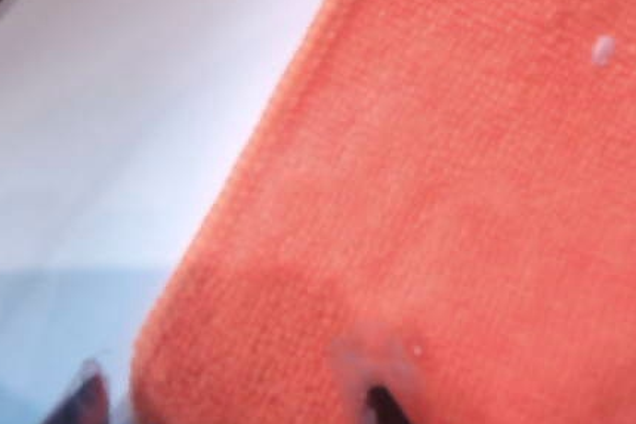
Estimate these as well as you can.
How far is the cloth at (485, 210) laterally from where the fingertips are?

Best guess: 4.2 centimeters right.

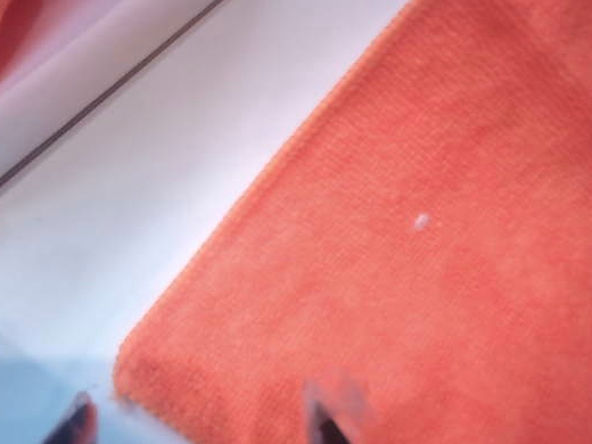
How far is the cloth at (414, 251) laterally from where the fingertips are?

Best guess: 6.0 centimeters right.

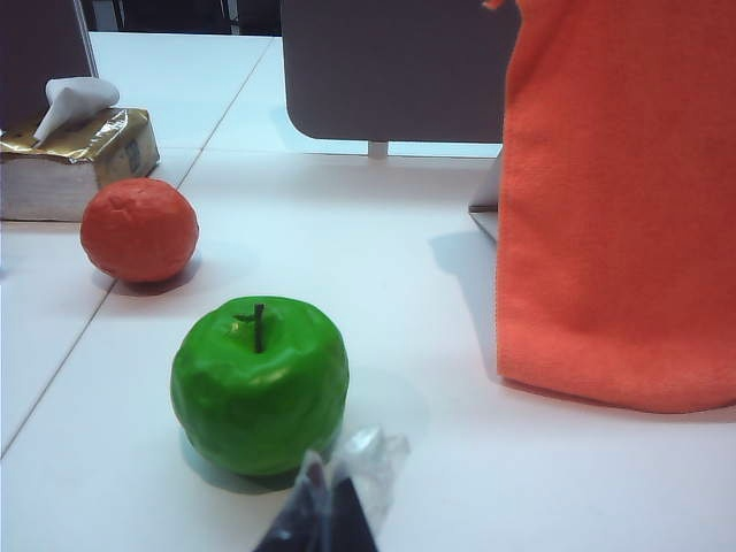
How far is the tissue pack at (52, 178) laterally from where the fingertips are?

Best guess: 25.7 centimeters left.

